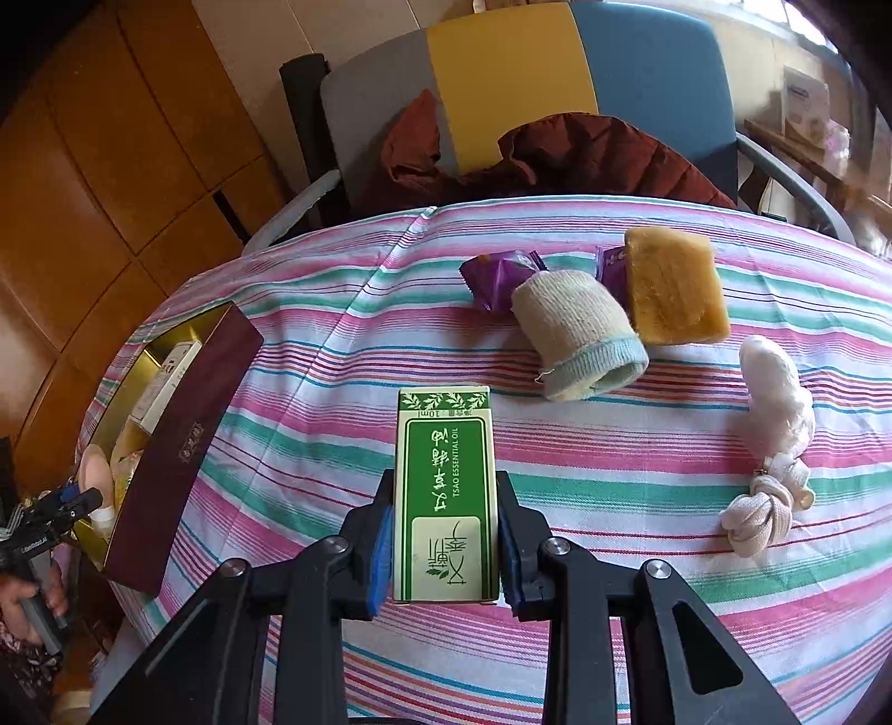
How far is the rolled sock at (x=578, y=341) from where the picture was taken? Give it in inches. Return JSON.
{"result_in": 5.9}
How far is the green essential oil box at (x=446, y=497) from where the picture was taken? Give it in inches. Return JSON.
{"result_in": 3.8}
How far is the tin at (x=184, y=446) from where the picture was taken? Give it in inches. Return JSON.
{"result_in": 8.3}
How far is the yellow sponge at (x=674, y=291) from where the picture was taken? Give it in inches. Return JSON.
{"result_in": 5.7}
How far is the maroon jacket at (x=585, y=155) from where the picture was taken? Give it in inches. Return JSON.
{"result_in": 15.0}
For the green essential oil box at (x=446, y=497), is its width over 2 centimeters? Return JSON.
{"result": true}
